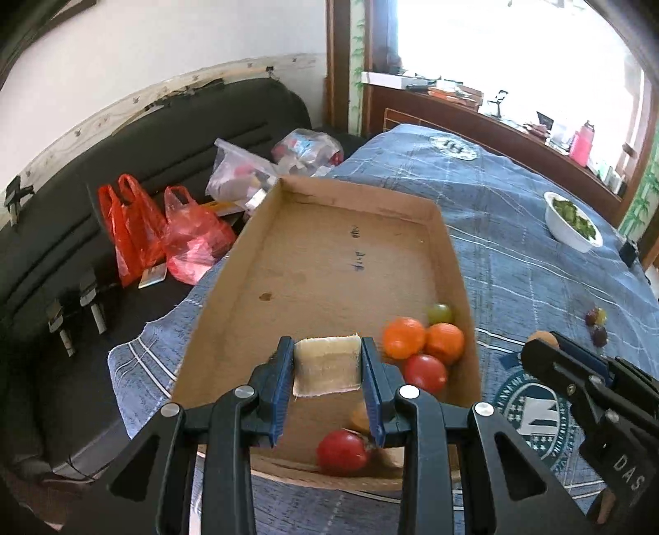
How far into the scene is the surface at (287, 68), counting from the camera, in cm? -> 102.4 centimetres
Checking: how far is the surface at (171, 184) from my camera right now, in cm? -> 75.5 centimetres
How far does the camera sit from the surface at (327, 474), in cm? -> 12.5 centimetres
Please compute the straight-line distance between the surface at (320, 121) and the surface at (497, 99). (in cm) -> 102.7 centimetres
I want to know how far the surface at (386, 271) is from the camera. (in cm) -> 25.1 centimetres
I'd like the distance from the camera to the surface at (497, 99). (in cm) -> 57.8 centimetres
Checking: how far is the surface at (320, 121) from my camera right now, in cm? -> 131.7 centimetres
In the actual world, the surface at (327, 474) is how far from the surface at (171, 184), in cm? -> 96.9 centimetres
